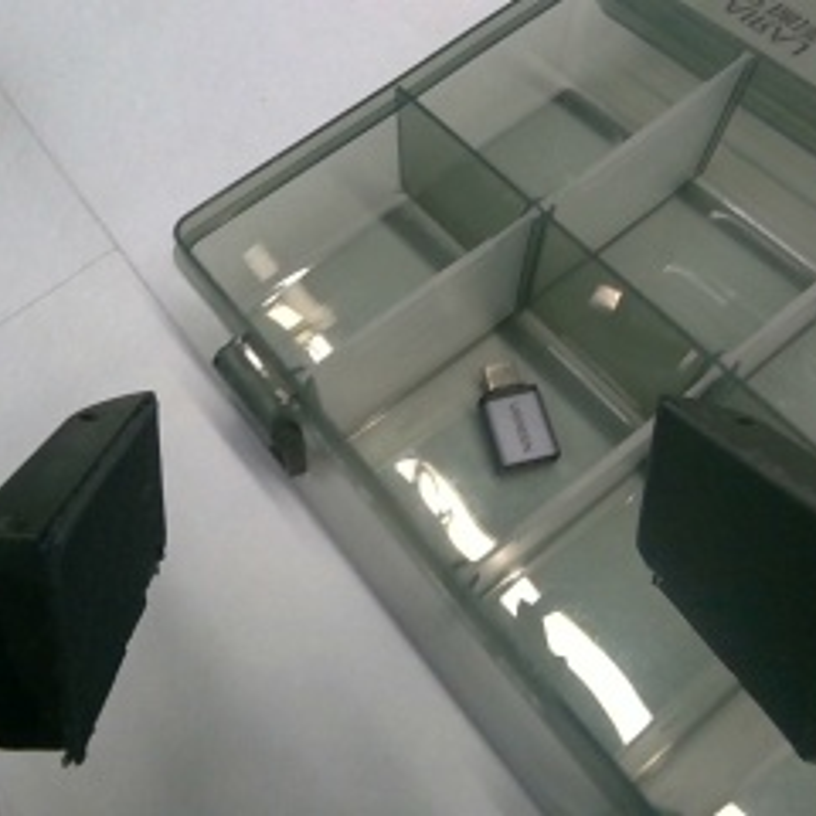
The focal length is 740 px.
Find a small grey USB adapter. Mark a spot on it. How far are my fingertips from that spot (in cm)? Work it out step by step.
Where the fingertips would meet: at (394, 450), depth ~ 11.2 cm
Small grey USB adapter: at (515, 413), depth ~ 17.6 cm
Forward = object depth - fingertip depth = 17.6 - 11.2 = 6.4 cm
Right of the fingertips ~ 3.4 cm
Down from the fingertips ~ -0.5 cm
Straight-line distance = sqrt(forward**2 + right**2 + down**2) = sqrt(6.4**2 + 3.4**2 + (-0.5)**2) = 7.3 cm
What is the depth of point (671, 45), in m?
0.182
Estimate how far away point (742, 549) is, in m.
0.081
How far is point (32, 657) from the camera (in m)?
0.068
